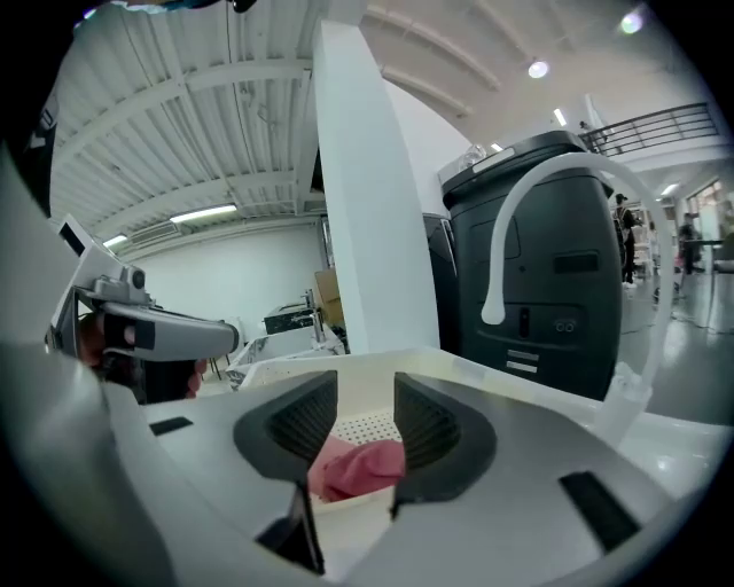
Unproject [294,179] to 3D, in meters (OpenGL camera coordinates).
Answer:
(-1.130, 1.691, -2.243)

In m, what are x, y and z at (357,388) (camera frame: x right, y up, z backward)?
(-0.023, -0.195, -0.320)

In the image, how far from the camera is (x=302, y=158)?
178.7cm

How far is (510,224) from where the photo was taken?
38.7 centimetres

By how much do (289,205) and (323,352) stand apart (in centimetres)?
357.5

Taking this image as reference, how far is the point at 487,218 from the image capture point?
1.465 ft

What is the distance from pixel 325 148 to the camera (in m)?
0.485

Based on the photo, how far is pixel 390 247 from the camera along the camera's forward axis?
1.442 feet

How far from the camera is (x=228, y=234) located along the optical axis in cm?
304.3

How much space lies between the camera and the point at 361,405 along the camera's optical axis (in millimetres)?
322

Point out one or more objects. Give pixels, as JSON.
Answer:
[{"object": "red towel", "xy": [361, 463]}]

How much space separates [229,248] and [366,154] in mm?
4048

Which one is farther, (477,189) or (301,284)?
(301,284)

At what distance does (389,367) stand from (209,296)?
427.5 centimetres

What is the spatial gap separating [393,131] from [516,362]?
83.2 centimetres

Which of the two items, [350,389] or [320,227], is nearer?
[350,389]

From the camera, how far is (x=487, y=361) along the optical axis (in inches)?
19.87

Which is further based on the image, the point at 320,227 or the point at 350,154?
the point at 320,227
